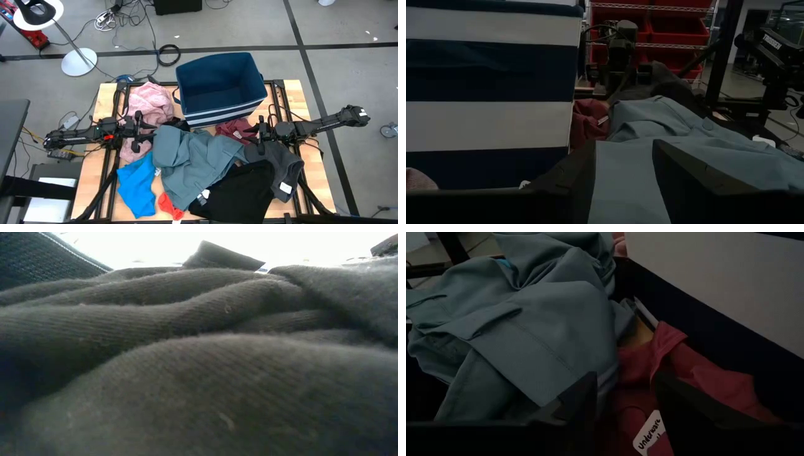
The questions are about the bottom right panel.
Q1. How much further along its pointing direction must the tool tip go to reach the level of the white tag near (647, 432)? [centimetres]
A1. 4.2 cm.

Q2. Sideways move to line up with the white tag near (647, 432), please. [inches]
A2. Right by 1.0 in.

